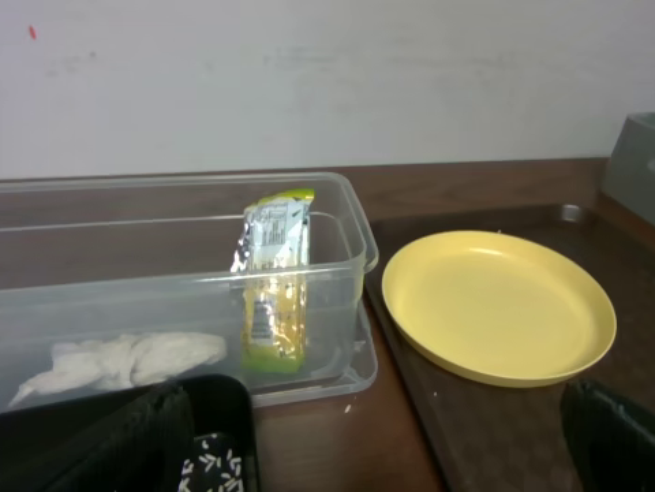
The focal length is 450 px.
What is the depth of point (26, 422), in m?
0.23
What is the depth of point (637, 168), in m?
0.54
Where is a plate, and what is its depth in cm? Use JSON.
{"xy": [502, 312], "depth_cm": 36.5}
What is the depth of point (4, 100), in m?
0.49
